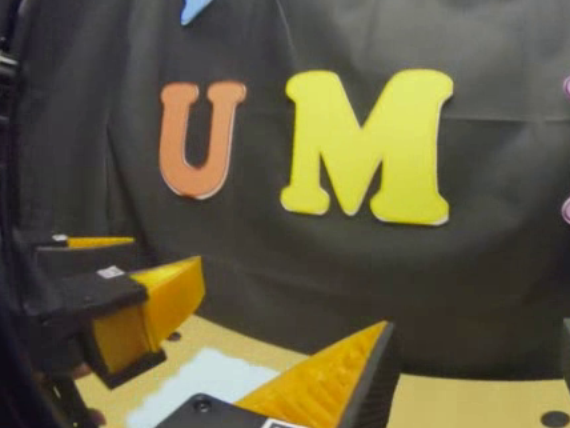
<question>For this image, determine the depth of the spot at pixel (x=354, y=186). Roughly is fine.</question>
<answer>92 centimetres</answer>
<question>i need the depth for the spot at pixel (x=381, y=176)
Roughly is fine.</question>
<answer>90 centimetres</answer>
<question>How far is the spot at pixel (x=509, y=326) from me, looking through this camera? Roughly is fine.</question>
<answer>82 centimetres</answer>
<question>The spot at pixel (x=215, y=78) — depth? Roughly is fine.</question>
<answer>105 centimetres</answer>
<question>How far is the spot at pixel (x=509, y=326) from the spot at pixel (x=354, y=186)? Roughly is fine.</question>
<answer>48 centimetres</answer>
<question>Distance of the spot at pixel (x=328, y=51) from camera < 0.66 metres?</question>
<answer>no</answer>
